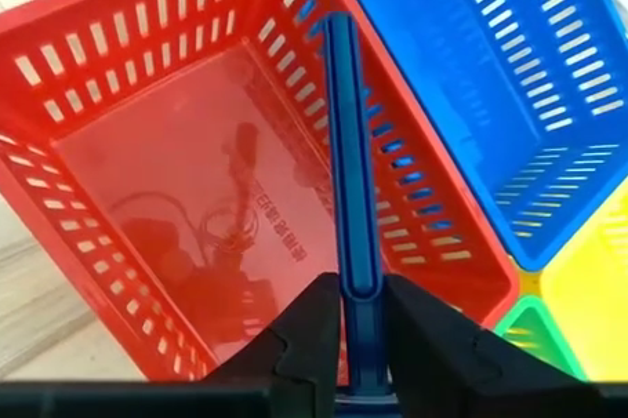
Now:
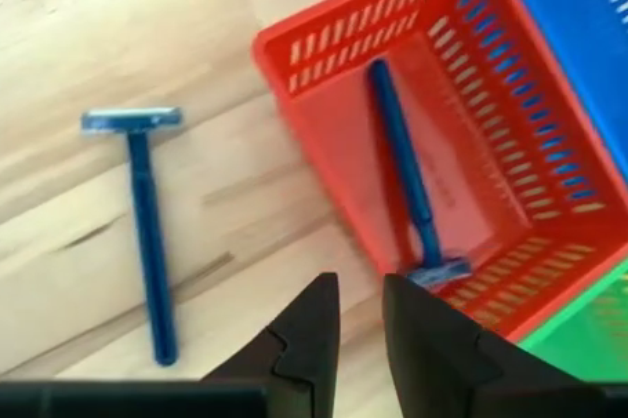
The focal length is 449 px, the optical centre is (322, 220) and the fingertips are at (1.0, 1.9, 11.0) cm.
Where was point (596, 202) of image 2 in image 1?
[464, 248]
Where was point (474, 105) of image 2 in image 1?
[319, 129]
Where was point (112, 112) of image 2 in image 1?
out of view
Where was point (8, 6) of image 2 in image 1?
out of view
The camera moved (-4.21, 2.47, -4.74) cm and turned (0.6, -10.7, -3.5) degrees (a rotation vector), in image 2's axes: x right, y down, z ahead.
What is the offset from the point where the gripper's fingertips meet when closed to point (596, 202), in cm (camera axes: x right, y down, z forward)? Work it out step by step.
Same point in image 1: (464, 248)
Lens distortion: small
With the camera's turn undone = (464, 248) rotated by (-0.6, 10.7, 3.5) degrees = (561, 267)
Shift in y = 267 − 202 = 65 px
Pixels from centre = 267 − 220 = 47 px
Depth = (focal length × move down − pixels from centre × move ahead) / shift = (449 × 2.47 − 47 × (-4.74)) / 65 = (1109.03 − (-222.78)) / 65 = 1331.81 / 65 = 20.5 cm
Right of the camera ≈ 12.7 cm
Down from the camera ≈ -0.9 cm
Offset = (right, down, depth) − fingertips = (12.7, -0.9, 20.5) − (1.0, 1.9, 11.0) = (11.7, -2.8, 9.5) cm
Between the fingers? no
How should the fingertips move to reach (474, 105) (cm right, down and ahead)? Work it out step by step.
Same point in image 1: (319, 129)
Lens distortion: small
With the camera's turn undone = (319, 129) rotated by (-0.6, 10.7, 3.5) degrees = (409, 135)
Shift in x = 409 − 474 = -65 px
Pixels from centre = 409 − 322 = 87 px
Depth = (focal length × move right − pixels from centre × move ahead) / shift = (449 × (-4.21) − 87 × (-4.74)) / (-65) = (-1890.29 − (-412.38)) / (-65) = -1477.91 / (-65) = 22.7 cm
Right of the camera = (x − centre x) × depth / focal length = (474 − 322) × 22.7 / 449 = 7.7 cm
Down from the camera = (y − centre y) × depth / focal length = (105 − 220) × 22.7 / 449 = -5.8 cm
Offset = (right, down, depth) − fingertips = (7.7, -5.8, 22.7) − (1.0, 1.9, 11.0) = (6.7, -7.7, 11.7) cm
Between the fingers? no
